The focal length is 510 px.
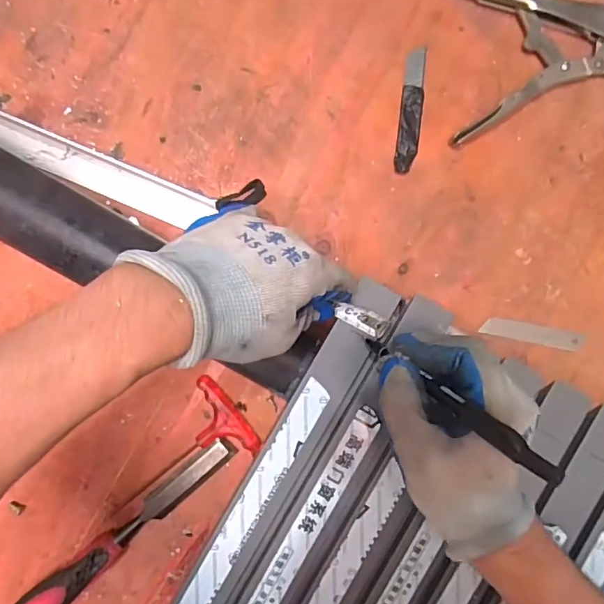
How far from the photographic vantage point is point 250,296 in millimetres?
286

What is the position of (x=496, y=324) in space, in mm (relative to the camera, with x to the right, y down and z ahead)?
(179, 21, 476)

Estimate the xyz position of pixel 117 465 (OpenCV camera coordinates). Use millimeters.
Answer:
(-166, 147, 463)

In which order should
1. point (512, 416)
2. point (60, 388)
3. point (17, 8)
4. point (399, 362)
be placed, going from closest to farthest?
point (60, 388) → point (512, 416) → point (399, 362) → point (17, 8)

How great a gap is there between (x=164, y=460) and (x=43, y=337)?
9.89 inches

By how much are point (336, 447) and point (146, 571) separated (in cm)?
23.2

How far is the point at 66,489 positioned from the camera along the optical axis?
458 millimetres

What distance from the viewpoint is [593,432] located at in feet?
1.292

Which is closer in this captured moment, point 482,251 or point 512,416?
point 512,416

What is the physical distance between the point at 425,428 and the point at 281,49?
35.0 cm

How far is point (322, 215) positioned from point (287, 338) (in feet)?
0.597

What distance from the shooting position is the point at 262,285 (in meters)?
0.291

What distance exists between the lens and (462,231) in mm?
472

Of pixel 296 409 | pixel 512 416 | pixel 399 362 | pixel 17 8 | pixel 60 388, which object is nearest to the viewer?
pixel 60 388

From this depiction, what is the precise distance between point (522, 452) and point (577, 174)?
1.044ft

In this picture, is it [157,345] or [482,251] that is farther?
[482,251]

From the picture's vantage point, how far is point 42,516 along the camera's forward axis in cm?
45.5

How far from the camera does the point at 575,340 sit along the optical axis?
481mm

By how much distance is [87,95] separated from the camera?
45.4 cm

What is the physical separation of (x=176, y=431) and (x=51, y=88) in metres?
0.325

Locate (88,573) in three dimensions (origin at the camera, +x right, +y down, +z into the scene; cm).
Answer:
(-18.2, 23.1, 43.8)

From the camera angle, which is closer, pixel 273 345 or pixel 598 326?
pixel 273 345

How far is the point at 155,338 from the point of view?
254mm
